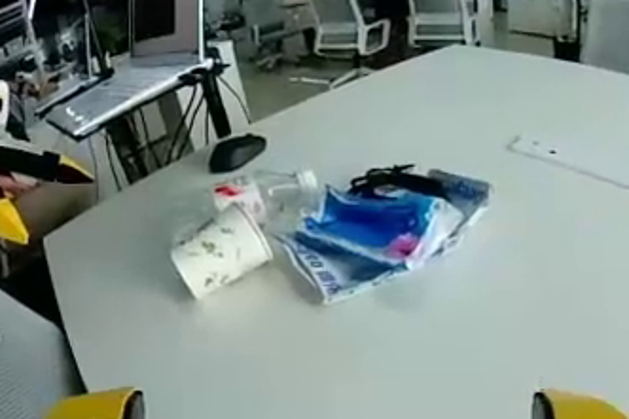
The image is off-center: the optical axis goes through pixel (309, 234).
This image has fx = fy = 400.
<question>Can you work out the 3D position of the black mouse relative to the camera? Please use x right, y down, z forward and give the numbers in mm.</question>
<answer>(-140, -96, 585)</answer>
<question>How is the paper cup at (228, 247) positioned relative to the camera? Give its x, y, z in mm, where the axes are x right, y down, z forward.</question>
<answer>(-87, 27, 345)</answer>
